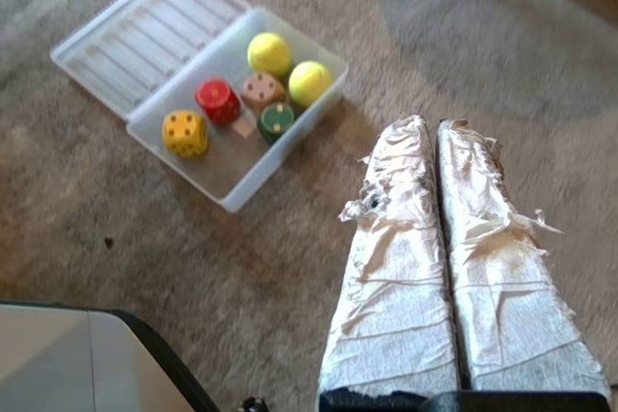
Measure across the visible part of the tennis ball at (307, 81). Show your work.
Actual size: about 6.5 cm
Opposite edges: (291, 97), (323, 66)
Apparent size = sqrt((323 - 291)^2 + (97 - 66)^2) = 45 px
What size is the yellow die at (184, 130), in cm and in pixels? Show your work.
Actual size: about 6.5 cm
Opposite edges: (184, 110), (184, 156)
Apparent size = 156 - 110 = 46 px
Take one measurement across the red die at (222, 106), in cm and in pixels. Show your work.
Actual size: about 6.9 cm
Opposite edges: (204, 82), (233, 120)
Apparent size = sqrt((233 - 204)^2 + (120 - 82)^2) = 48 px
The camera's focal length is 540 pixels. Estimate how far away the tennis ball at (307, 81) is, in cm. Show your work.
Depth = focal length * actual size / apparent size = 540 * 6.5 / 45 = 78.0 cm
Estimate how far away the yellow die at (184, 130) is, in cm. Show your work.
Depth = focal length * actual size / apparent size = 540 * 6.5 / 46 = 76.3 cm
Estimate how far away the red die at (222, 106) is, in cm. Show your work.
Depth = focal length * actual size / apparent size = 540 * 6.9 / 48 = 77.6 cm
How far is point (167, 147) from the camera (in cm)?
75.7
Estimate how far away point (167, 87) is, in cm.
83.4
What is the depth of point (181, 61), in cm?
85.7
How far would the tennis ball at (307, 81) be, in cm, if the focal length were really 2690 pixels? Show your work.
Depth = focal length * actual size / apparent size = 2690 * 6.5 / 45 = 388.6 cm
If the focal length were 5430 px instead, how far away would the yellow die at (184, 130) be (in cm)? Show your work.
Depth = focal length * actual size / apparent size = 5430 * 6.5 / 46 = 767.3 cm
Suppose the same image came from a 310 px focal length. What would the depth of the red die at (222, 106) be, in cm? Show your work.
Depth = focal length * actual size / apparent size = 310 * 6.9 / 48 = 44.6 cm
